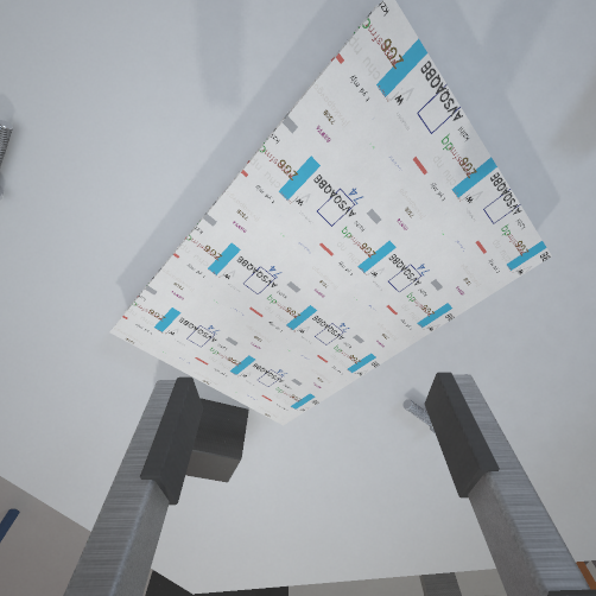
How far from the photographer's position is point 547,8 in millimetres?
133

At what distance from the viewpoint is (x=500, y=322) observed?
23.5 centimetres

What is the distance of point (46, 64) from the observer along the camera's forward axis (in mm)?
146

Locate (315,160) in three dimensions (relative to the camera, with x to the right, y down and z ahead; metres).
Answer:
(0.008, -0.066, 0.148)

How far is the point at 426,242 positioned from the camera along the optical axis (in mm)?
172

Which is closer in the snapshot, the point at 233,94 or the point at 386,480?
the point at 233,94

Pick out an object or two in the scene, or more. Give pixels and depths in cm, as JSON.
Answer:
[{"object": "block", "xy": [219, 442], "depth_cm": 26.2}, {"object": "book", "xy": [338, 235], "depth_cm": 17.0}]

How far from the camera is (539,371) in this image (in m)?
0.267

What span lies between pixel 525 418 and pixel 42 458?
0.518 m

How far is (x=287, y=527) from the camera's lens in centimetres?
46.6

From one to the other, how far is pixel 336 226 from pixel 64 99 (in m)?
0.148

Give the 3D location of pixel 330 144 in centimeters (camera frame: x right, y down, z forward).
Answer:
(1.5, -7.2, 14.4)

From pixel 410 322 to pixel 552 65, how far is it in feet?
0.486

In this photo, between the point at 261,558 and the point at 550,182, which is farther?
the point at 261,558

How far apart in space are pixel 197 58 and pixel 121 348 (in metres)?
0.208

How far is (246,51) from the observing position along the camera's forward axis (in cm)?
14.3

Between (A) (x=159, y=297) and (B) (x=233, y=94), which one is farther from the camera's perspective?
(A) (x=159, y=297)

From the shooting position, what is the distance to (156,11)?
0.135 meters
